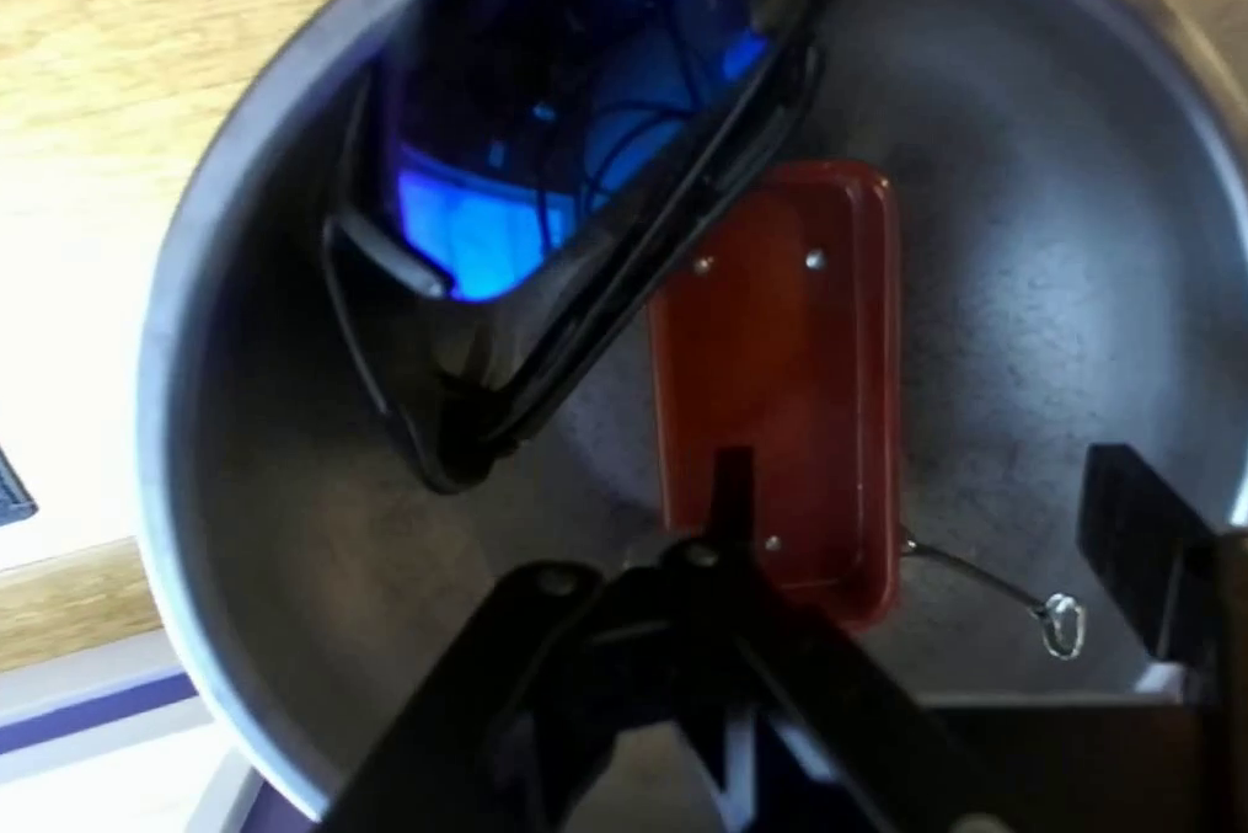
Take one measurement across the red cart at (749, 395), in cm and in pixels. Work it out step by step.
Physical size ≈ 5.4 cm
Endpoints: (655, 397), (897, 394)
Size in pixels = √((897 − 655)² + (397 − 394)²) = 242 px
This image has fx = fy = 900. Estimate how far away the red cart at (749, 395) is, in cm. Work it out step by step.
Depth = focal length × physical size ÷ size in pixels = 900 × 5.4 ÷ 242 = 20.1 cm
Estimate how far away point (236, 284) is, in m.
0.139
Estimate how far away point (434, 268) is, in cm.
12.7
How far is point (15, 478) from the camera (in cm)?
101.9
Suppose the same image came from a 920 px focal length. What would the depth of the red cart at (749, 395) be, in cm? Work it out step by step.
Depth = focal length × physical size ÷ size in pixels = 920 × 5.4 ÷ 242 = 20.5 cm
